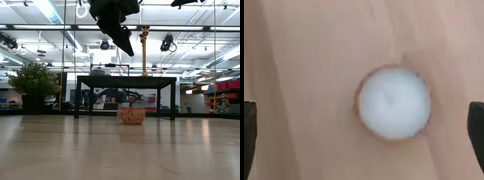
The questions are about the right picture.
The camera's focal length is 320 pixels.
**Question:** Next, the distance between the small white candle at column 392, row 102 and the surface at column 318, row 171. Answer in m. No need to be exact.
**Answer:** 0.09 m

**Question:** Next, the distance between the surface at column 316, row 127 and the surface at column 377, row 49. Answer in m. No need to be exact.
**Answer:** 0.09 m

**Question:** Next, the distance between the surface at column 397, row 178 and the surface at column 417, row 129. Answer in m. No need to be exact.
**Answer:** 0.05 m

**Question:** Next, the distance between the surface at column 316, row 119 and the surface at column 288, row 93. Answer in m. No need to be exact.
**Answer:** 0.03 m

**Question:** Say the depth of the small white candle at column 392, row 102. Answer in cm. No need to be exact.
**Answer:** 25 cm

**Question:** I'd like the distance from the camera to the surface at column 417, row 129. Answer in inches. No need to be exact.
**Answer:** 10 in

